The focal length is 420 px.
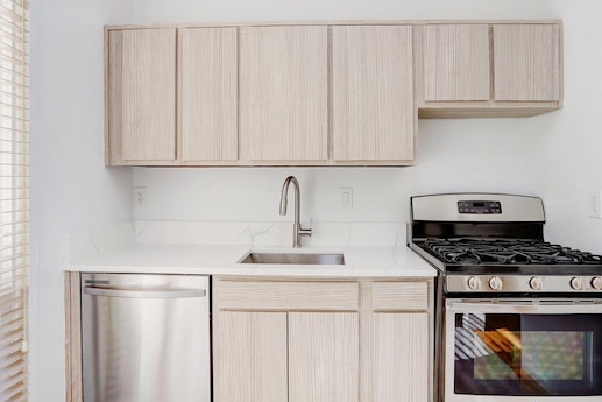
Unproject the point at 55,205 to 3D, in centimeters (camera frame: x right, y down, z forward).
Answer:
(-108, 2, 188)

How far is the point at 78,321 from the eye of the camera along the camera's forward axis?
197 centimetres

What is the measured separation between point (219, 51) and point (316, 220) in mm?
1082

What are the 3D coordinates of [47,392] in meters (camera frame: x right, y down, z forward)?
(-1.10, 0.83, 1.89)

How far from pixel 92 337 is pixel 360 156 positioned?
4.99ft

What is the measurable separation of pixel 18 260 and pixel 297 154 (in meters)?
1.30

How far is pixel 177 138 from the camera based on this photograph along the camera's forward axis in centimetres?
222

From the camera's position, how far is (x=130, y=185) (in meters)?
2.58

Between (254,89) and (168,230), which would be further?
(168,230)

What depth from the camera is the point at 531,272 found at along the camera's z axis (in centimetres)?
176

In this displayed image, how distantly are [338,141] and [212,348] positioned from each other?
1.15 meters

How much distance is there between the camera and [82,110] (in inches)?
80.3

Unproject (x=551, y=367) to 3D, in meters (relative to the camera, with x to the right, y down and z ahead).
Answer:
(1.05, 0.70, 1.78)

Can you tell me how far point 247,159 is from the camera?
220cm

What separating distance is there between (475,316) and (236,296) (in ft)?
3.38

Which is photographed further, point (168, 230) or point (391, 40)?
point (168, 230)

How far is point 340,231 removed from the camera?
2.50 meters

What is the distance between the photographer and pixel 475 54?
2.10 metres

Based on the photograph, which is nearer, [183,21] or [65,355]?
[65,355]

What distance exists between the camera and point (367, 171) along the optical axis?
2.50 m

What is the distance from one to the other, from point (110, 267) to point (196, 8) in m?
1.59
